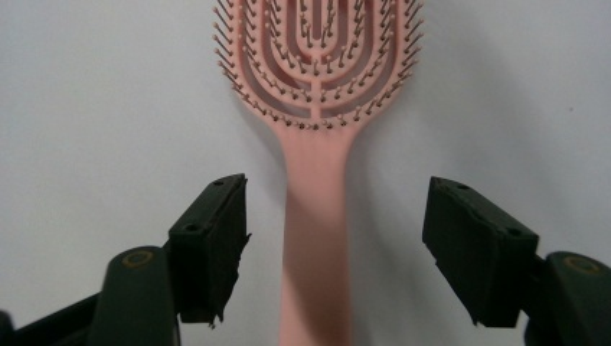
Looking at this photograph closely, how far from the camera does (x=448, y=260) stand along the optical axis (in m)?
0.084

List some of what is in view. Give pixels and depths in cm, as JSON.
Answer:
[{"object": "handle", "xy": [317, 216], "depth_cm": 10.8}]

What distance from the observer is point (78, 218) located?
0.139 m

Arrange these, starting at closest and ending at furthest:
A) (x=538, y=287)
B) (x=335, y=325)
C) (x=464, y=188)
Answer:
(x=538, y=287) → (x=464, y=188) → (x=335, y=325)

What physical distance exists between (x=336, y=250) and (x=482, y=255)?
49 mm

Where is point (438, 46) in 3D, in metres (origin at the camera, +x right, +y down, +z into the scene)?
(0.053, -0.050, 0.124)

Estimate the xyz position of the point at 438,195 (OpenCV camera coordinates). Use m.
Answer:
(0.038, 0.006, 0.088)

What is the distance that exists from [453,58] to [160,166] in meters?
0.129

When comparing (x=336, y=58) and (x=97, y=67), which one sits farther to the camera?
(x=97, y=67)

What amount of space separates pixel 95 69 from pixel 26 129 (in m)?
0.042

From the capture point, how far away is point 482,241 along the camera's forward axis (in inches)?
2.77

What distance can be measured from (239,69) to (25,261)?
0.433 ft

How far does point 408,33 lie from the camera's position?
11.4 cm

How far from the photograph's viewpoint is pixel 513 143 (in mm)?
125

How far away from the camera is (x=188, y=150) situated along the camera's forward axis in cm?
13.3

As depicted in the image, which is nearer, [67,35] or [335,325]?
[335,325]

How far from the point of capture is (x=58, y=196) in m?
0.139

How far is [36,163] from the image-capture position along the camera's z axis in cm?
13.8
